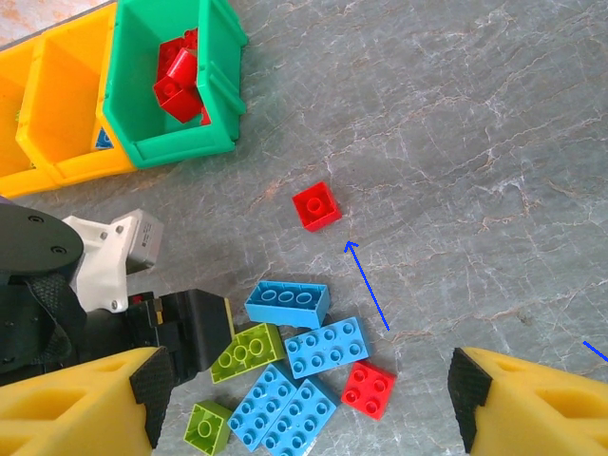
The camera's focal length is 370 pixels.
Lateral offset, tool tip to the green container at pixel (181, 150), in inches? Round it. 5 inches to the left
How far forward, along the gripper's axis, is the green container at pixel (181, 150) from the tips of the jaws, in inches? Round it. 12 inches
